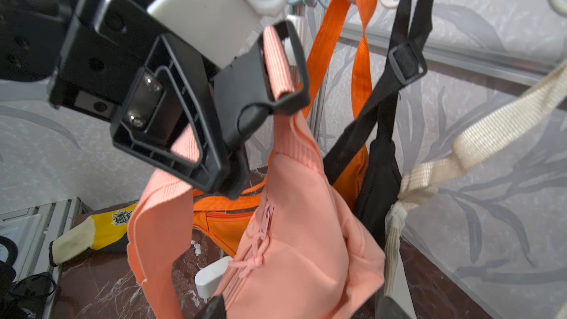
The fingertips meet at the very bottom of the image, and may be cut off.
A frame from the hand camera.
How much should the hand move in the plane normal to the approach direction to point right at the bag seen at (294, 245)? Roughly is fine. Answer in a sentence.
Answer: To line the gripper up with the bag seen at (294, 245) in its own frame, it should move 5 millimeters to the left and 26 millimeters down.
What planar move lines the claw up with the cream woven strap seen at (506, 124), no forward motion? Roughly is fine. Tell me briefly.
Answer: Approximately 133 millimeters to the right and 57 millimeters up.
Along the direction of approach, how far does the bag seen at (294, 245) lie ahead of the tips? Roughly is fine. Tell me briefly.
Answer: About 65 millimeters along the axis.
